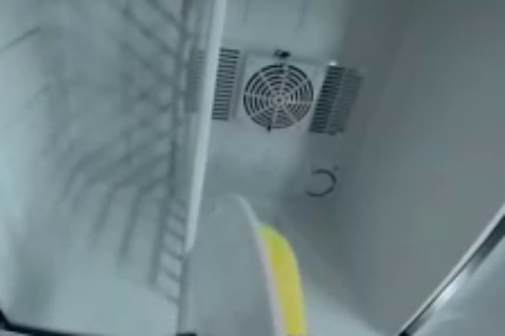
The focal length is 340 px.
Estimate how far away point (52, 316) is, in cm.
28.3
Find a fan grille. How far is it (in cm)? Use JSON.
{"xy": [276, 93], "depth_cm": 35.5}
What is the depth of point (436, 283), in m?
0.266
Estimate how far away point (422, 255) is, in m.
0.286
